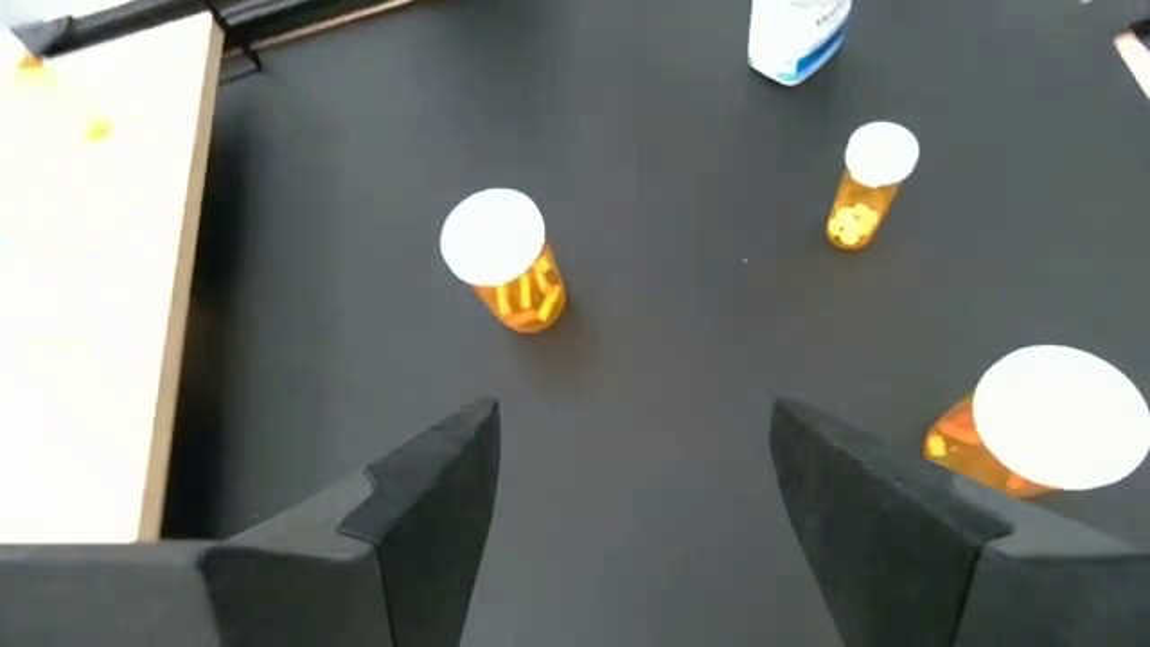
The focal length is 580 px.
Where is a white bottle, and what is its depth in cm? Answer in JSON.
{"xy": [796, 26], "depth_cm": 29.6}
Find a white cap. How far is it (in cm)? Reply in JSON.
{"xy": [1061, 405], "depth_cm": 18.1}
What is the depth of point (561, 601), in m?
0.25
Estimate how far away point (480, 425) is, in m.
0.09
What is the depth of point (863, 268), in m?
0.28
